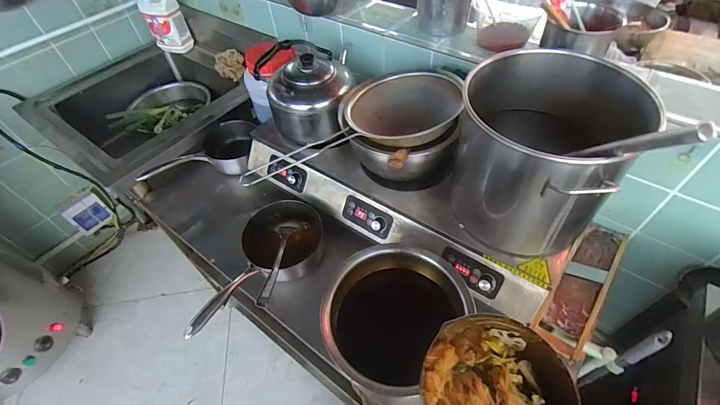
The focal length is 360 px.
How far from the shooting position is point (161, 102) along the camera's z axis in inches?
58.39

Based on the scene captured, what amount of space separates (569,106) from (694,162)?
0.913ft

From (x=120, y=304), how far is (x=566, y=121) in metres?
1.86

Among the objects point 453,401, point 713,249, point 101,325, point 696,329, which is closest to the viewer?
point 453,401

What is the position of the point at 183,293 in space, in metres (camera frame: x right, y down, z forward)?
(-0.796, 0.409, 1.629)

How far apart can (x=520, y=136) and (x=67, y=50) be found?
5.256ft

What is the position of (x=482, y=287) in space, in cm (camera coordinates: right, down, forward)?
(25.9, 17.9, 75.1)

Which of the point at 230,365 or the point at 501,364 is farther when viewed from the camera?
the point at 230,365

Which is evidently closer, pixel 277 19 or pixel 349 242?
pixel 349 242

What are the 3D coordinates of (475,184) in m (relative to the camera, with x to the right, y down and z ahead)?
(0.231, -0.036, 0.705)

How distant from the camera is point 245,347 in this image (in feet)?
4.81

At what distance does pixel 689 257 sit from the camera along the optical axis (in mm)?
836

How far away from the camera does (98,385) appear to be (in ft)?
4.71

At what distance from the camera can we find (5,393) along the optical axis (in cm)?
135.4

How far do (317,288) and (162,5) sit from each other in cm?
119.7

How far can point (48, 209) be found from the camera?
1.53 metres

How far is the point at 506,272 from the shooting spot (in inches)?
28.93

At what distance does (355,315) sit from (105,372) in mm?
1169

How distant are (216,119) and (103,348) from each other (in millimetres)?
1122

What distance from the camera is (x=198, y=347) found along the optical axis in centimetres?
149.7

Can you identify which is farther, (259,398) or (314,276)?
(259,398)

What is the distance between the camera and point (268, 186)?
44.46 inches

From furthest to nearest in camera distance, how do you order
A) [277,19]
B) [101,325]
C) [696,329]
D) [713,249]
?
[101,325]
[277,19]
[713,249]
[696,329]
